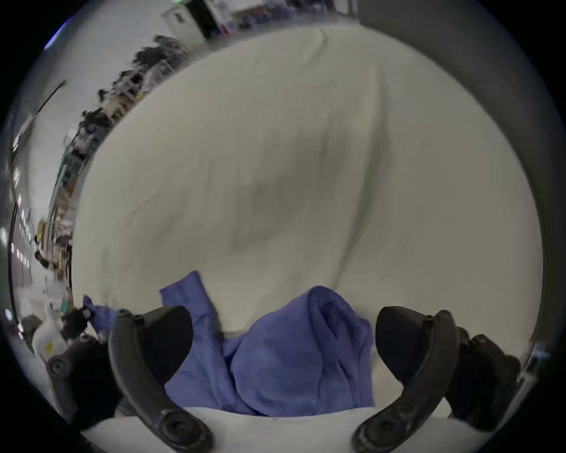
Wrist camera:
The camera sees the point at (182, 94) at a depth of 14.6 in.
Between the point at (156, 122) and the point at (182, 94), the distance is 4.9 in.
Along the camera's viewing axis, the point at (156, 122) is 14.6 in out.
